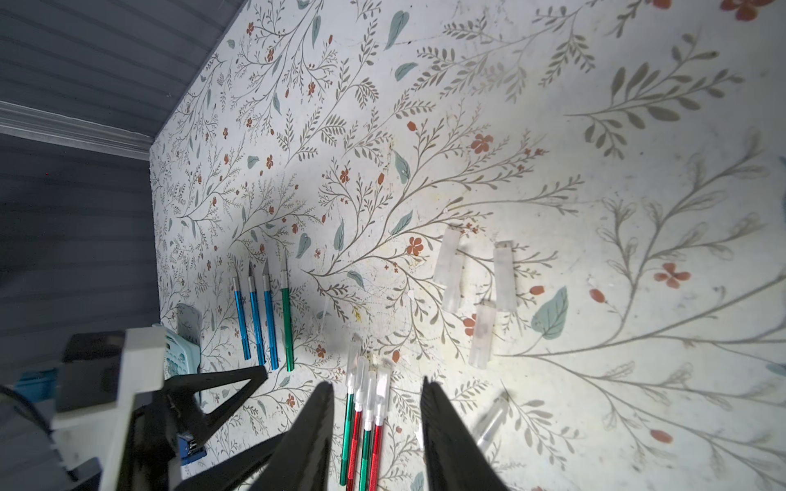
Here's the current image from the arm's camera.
Along the gripper's pointing direction, how far is the fingertip plane from the translucent protective cap at 383,370? Answer in m.
Answer:
0.114
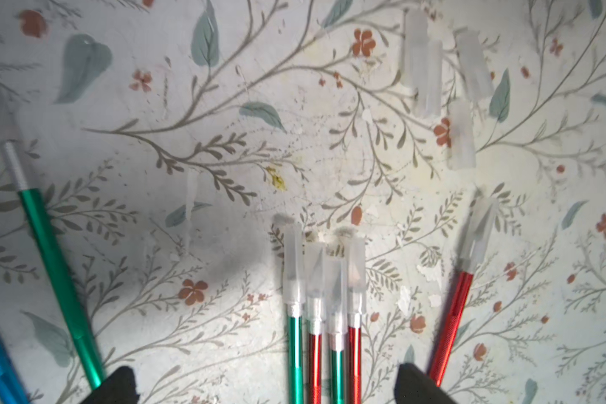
Along the gripper's pointing direction, how far is the fingertip plane from the green carving knife at 4,127? Answer in m.
Answer:
0.068
